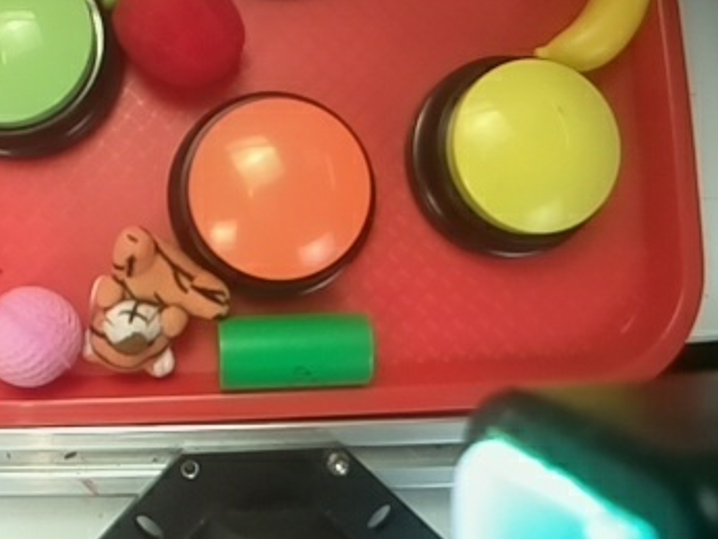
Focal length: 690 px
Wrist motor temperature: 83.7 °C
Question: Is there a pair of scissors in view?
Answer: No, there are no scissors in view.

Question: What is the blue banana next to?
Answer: The banana is yellow, and it's next to a yellow button.

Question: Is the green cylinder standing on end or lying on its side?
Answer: Lying on its side

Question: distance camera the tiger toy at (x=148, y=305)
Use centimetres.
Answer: About 26.1 centimeters.

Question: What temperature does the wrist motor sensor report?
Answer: The wrist motor sensor reports 83.7 °C.

